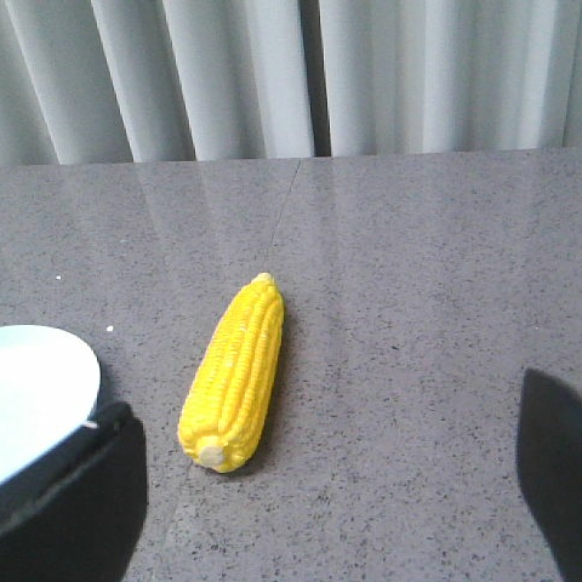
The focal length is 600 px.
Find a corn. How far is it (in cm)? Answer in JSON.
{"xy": [226, 405], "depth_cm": 34.5}
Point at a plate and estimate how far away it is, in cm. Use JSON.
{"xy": [18, 384], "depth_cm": 43.7}
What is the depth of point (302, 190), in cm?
67.5
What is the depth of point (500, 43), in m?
0.672
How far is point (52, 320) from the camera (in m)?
0.506
